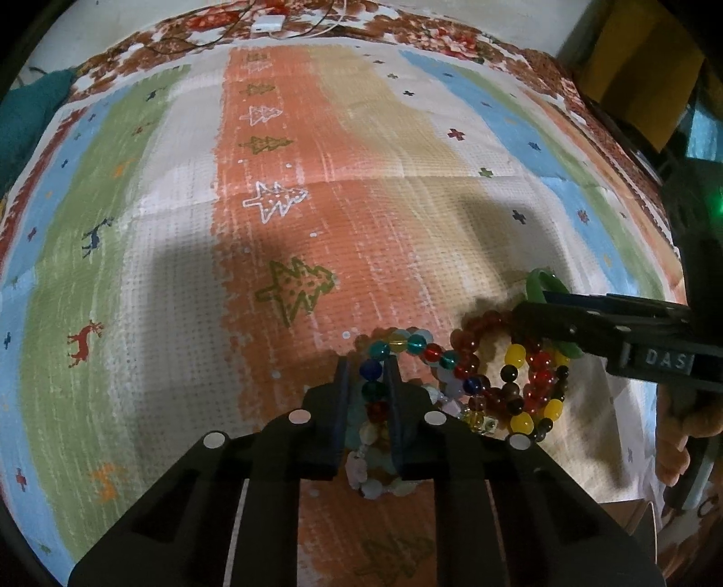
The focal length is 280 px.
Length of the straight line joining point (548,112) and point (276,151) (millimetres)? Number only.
686
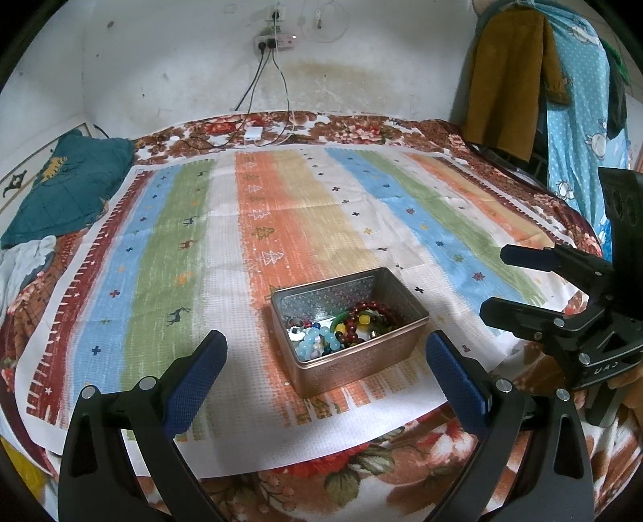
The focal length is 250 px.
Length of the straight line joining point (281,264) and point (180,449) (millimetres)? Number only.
288
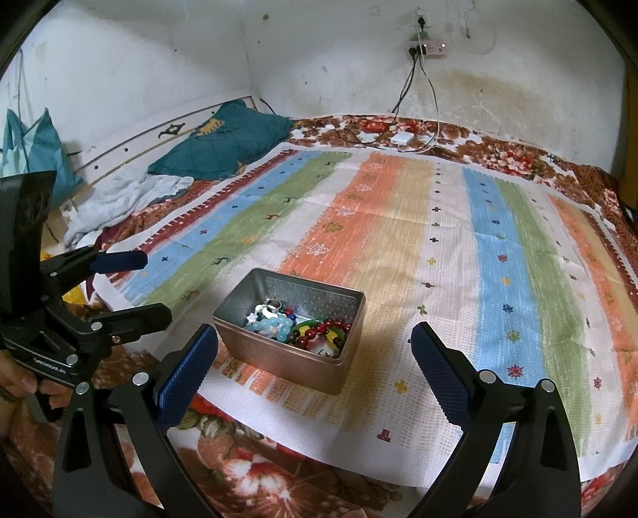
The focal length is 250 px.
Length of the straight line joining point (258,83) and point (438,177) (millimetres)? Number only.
1185
